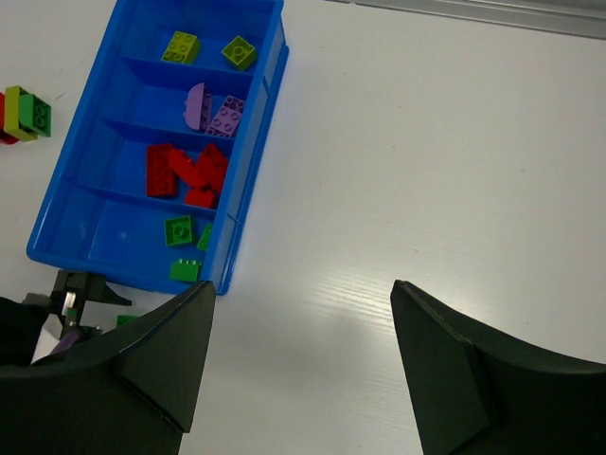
Coming at the small green brick at 184,270 from the side nearest the gripper: is that from the right or left in the image?
=> right
Cropping slivers off the image's upper edge, which object is lost sooner, the green lego at 240,52 or the red lego at 163,185?
=> the green lego
Calling sorted(objects, key=lambda o: o.y) on pixel coordinates with y pointing down, which is first, the green lego at 240,52 or the small green brick at 184,270?
=> the green lego
